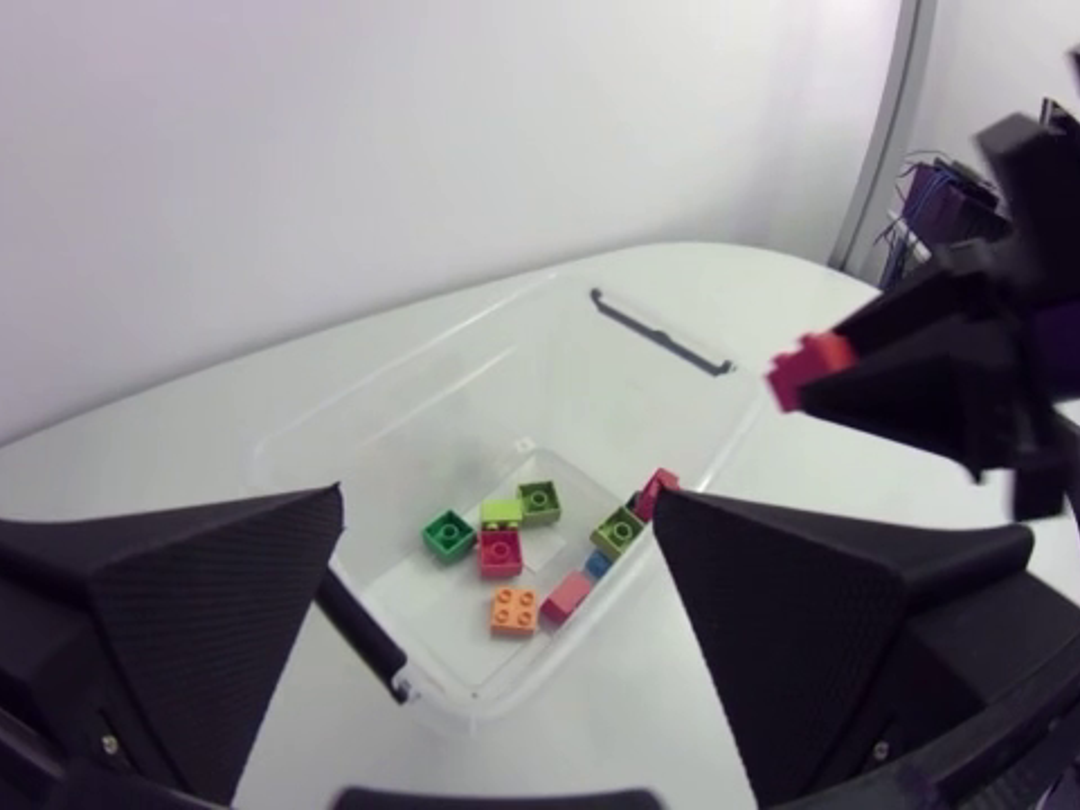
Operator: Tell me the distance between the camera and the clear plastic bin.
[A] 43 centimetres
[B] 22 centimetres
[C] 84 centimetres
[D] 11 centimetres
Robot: [A]
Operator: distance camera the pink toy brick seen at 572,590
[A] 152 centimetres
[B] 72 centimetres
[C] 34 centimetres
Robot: [C]
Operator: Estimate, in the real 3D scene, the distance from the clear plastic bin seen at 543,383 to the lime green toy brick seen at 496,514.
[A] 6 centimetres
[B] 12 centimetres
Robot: [B]
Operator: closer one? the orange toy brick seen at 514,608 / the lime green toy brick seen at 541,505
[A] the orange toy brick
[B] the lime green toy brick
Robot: [A]
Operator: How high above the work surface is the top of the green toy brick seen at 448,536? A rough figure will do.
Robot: 2 centimetres
